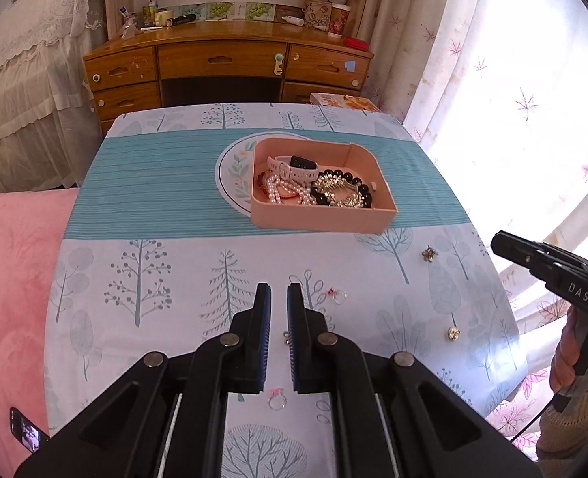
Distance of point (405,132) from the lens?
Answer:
19.9 in
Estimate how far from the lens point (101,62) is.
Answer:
21.4 in
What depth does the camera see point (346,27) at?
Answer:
32.0 in
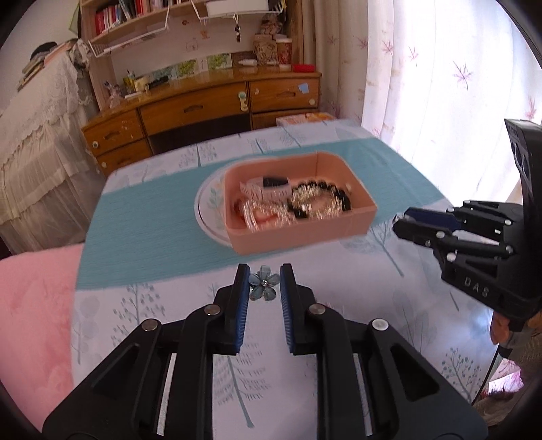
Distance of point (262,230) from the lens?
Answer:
8.3 in
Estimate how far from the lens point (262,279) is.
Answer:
4.6 in
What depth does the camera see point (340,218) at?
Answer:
8.6 in
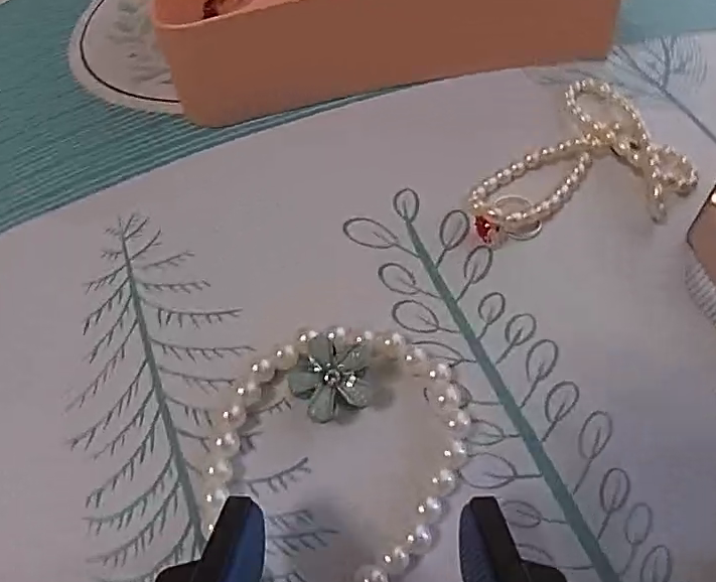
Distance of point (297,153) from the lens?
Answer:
8.2 in
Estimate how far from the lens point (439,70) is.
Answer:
8.8 in
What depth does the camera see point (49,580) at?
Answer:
5.2 in
